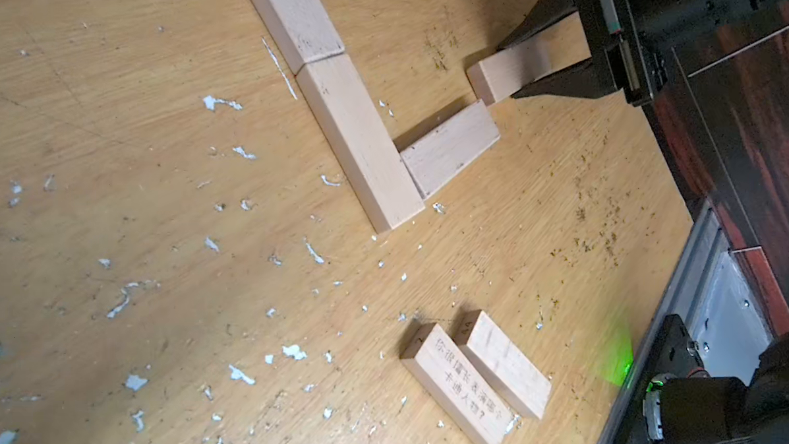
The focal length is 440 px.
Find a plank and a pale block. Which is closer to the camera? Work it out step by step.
Plank: at (449, 147), depth: about 27.8 cm
Pale block: at (432, 359), depth: about 23.6 cm
Compare the depths: 23.6 < 27.8
Answer: pale block
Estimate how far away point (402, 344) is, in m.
0.243
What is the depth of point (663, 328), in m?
0.422
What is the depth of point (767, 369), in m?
0.305
